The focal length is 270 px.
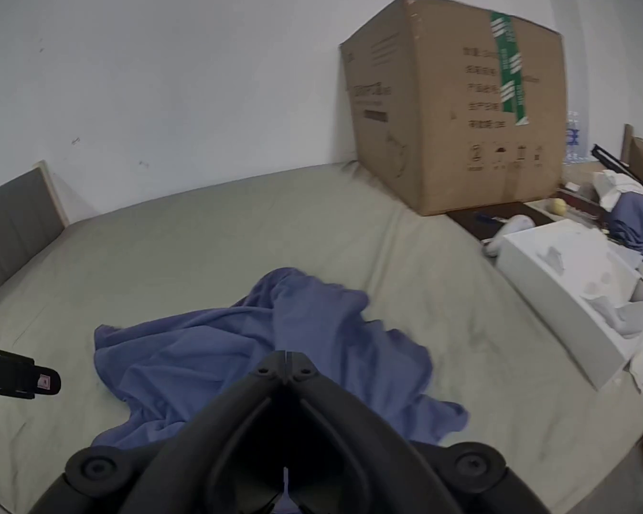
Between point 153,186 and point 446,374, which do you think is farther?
point 153,186

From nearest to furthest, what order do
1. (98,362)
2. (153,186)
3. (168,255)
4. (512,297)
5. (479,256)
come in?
(98,362) → (512,297) → (479,256) → (168,255) → (153,186)

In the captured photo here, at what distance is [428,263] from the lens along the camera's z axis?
45.1cm

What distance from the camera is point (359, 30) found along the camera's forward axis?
2.068 ft

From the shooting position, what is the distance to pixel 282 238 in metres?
0.578

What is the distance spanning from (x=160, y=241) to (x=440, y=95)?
75.7 centimetres

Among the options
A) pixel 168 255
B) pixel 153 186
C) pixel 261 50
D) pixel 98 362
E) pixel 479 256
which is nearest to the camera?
pixel 98 362

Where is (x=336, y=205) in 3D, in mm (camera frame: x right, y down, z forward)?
(39, -134, 700)

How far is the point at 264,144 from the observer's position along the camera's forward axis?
1.026m

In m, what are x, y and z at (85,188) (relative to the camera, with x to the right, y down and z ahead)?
(-1.128, -0.320, 0.942)

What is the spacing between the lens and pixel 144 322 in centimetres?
38.0

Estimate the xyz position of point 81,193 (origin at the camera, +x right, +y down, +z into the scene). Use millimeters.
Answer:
(-1163, -302, 948)

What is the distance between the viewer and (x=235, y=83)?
875 mm

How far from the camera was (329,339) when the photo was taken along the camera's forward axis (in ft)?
0.944

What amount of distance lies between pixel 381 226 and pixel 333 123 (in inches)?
25.94

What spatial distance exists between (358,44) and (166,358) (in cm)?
95.3

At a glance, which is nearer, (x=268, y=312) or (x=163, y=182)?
(x=268, y=312)

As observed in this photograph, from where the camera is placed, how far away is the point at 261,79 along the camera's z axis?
0.887 meters

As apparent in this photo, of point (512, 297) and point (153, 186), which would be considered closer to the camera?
point (512, 297)

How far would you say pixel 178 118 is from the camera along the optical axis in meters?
0.900

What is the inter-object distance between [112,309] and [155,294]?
0.315 feet

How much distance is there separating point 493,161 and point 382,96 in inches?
13.30

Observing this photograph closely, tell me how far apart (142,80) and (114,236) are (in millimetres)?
662
